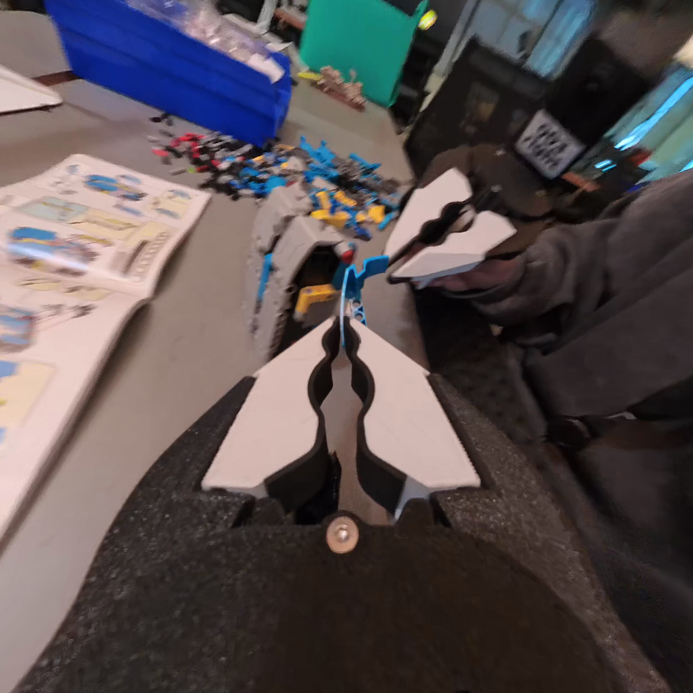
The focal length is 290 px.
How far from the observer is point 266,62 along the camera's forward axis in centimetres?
46.4

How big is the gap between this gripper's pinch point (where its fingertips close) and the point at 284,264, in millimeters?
56

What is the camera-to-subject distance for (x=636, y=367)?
259 mm

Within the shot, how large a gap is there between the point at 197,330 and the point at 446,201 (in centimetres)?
20.3

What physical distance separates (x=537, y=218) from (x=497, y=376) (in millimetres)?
151

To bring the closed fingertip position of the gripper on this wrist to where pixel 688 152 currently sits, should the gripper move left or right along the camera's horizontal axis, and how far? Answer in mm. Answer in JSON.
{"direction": "right", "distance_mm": 5496}

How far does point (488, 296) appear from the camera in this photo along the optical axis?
334 mm

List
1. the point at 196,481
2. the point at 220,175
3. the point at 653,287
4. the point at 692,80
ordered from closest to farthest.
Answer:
the point at 196,481 < the point at 653,287 < the point at 220,175 < the point at 692,80

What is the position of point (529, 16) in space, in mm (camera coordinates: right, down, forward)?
(3003, -5429, 4777)

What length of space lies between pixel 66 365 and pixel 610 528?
422mm

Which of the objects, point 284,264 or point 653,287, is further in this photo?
point 653,287

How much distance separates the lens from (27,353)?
0.16 meters

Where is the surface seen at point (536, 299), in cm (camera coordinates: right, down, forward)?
(22.5, -5.6, 34.6)

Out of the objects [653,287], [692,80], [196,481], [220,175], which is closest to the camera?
[196,481]

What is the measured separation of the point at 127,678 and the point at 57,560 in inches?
5.74

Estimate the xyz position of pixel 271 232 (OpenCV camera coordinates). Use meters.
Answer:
(-0.046, -0.070, 0.179)

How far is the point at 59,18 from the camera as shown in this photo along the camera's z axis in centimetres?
36.6

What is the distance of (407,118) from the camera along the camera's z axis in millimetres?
2955

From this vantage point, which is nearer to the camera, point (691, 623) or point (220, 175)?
point (691, 623)

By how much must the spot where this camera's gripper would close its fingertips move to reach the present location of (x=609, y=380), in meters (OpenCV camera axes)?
(0.248, 0.047, 0.122)

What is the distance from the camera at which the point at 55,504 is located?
140 mm

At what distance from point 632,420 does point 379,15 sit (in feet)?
4.84

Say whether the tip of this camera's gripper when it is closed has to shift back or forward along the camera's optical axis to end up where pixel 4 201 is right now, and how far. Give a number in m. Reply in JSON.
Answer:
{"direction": "forward", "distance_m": 0.068}

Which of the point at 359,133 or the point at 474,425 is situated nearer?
the point at 474,425

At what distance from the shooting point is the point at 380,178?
581mm

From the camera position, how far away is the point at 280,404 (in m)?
0.08

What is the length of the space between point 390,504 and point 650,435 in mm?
307
